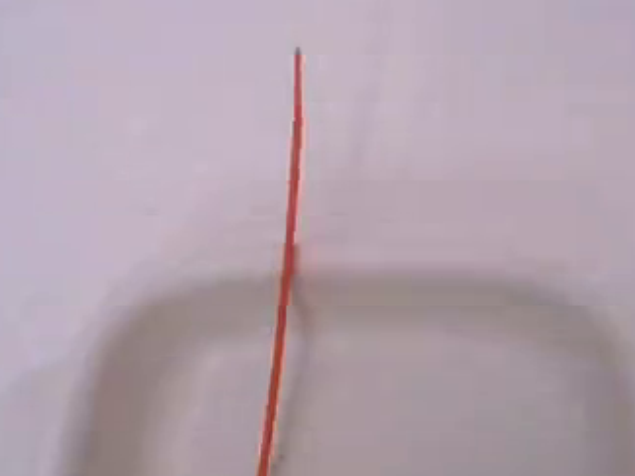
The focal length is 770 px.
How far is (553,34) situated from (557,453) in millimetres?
180

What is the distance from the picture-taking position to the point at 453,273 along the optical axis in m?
0.265

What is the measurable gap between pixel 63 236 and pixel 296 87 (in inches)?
4.73

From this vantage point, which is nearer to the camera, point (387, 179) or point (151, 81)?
point (387, 179)

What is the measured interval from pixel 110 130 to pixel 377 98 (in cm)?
12.1

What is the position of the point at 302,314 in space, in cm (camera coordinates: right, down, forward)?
(-0.5, 2.9, 28.9)

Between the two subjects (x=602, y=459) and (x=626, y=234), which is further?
(x=626, y=234)

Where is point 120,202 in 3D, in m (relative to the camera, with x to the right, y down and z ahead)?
(-0.085, -0.015, 0.336)

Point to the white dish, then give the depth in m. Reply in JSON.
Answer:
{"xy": [586, 361], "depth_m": 0.257}

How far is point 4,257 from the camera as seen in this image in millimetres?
335

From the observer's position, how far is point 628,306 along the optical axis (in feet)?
0.909

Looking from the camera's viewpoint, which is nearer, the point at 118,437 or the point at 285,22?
the point at 118,437

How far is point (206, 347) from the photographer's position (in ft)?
0.966

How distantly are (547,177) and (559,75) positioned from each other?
5.0 cm

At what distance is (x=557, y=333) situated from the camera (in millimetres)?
265

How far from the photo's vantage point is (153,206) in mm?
332

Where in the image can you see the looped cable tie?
(269, 398)

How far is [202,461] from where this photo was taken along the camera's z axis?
0.281m

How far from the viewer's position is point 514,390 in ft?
0.886
